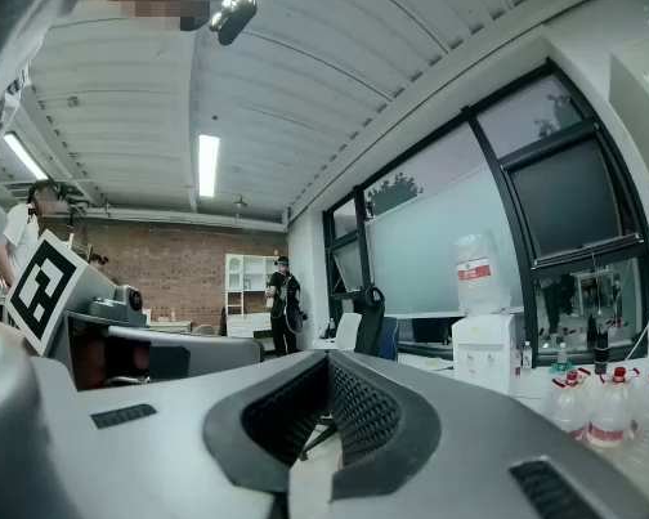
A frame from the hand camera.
camera depth of the spot at (415, 152) (centimetres): 189
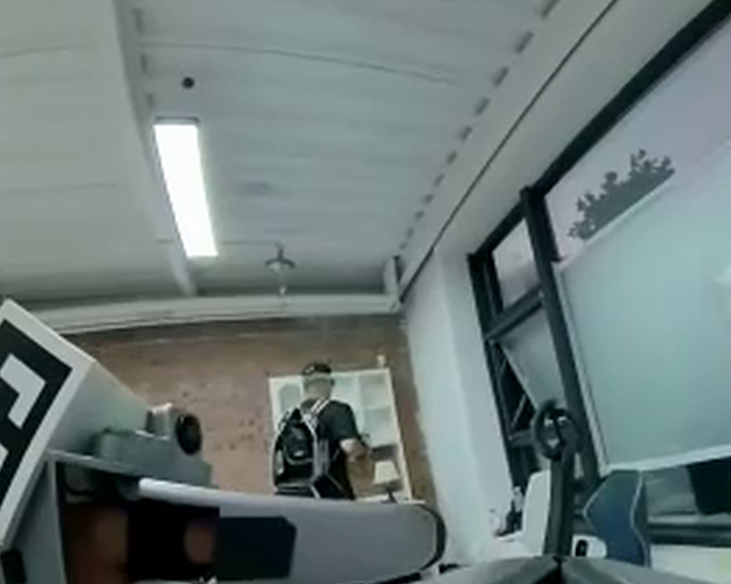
camera depth of the spot at (423, 351) (centimetres): 368
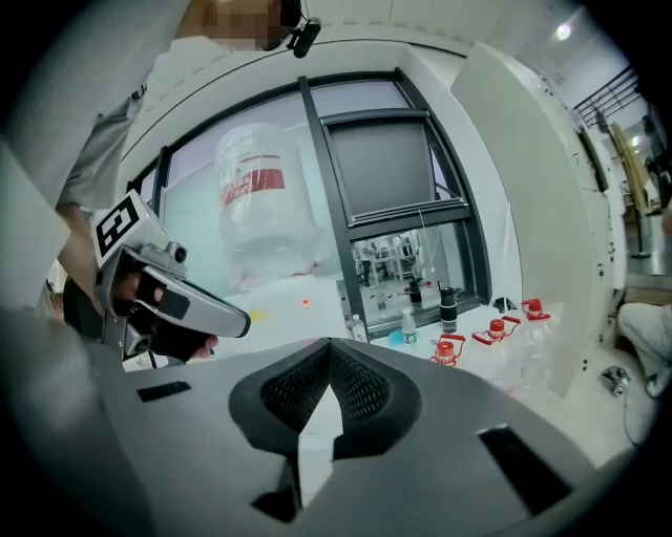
camera depth of the bottle near (261, 199) (centimetres): 32
